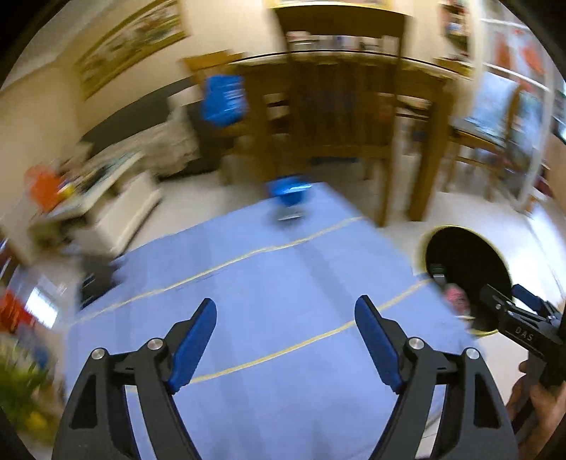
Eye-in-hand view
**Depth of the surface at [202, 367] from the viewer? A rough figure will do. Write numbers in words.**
Twenty-two centimetres

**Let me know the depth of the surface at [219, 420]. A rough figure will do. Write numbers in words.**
Seventeen centimetres

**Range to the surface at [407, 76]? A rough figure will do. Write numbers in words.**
Forty-eight centimetres

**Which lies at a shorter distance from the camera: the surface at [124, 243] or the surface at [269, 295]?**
The surface at [269, 295]

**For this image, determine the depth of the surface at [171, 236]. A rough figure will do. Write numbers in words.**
Thirty-nine centimetres

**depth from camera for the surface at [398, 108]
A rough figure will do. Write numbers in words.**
Fifty-seven centimetres

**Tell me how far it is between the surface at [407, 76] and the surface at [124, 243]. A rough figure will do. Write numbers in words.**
One hundred sixty-three centimetres

